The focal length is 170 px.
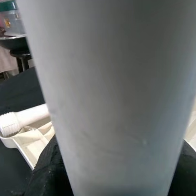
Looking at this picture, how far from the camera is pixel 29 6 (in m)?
0.044

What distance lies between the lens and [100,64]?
0.045 m

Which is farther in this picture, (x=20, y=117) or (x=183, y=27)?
(x=20, y=117)

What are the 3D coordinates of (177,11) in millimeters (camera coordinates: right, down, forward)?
(19, -20, 39)

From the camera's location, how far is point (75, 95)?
0.168 ft

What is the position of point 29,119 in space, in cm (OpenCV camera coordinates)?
(-16.0, 4.9, 38.4)

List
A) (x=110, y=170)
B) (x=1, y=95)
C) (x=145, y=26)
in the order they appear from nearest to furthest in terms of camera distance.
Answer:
1. (x=145, y=26)
2. (x=110, y=170)
3. (x=1, y=95)

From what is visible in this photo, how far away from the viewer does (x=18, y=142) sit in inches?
14.38

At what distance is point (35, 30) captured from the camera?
0.048 m

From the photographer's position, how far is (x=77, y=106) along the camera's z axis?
0.052 m

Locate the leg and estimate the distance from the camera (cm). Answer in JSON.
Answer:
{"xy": [122, 102], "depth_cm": 4.9}

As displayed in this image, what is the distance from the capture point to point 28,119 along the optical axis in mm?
384

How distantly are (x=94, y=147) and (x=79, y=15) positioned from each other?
4.1 centimetres

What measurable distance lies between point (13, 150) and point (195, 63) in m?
0.413

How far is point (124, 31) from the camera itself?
0.134 feet

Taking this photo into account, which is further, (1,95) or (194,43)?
(1,95)

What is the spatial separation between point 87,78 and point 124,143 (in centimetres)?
2.5

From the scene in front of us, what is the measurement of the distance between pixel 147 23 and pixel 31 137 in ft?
1.267
